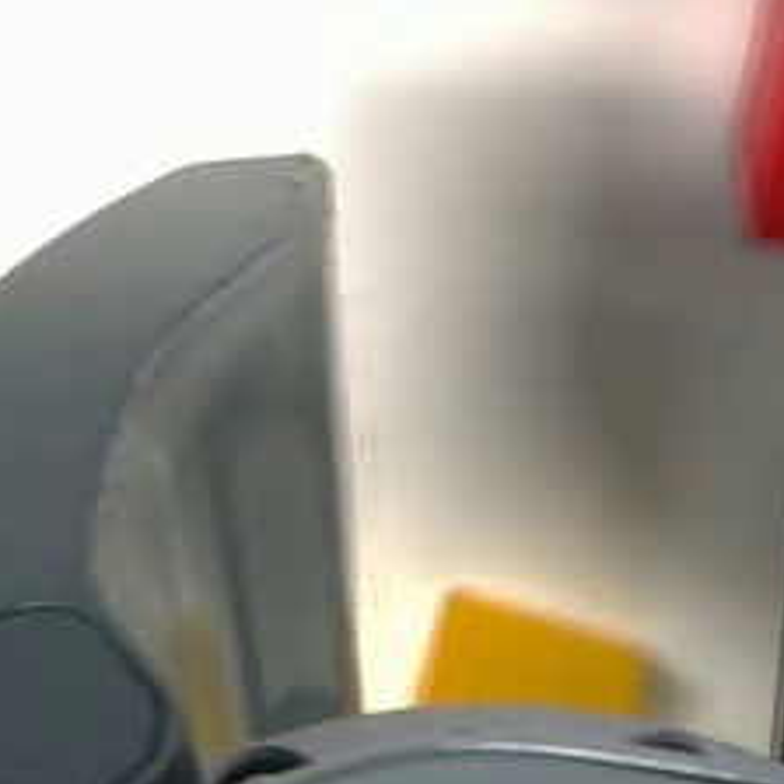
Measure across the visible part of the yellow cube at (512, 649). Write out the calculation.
Physical size ≈ 4.3 cm
Edge pixels: (427, 645), (647, 656)
Size in the image = √((647 - 427)² + (656 - 645)²) = 220 px
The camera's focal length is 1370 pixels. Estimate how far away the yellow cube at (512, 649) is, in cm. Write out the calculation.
Distance = focal length × physical size / size in the image = 1370 × 4.3 / 220 = 26.8 cm
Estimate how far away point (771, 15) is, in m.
0.192
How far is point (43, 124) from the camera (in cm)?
24.5
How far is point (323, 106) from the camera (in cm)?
23.2
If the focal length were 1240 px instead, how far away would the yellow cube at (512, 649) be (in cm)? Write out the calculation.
Distance = focal length × physical size / size in the image = 1240 × 4.3 / 220 = 24.2 cm
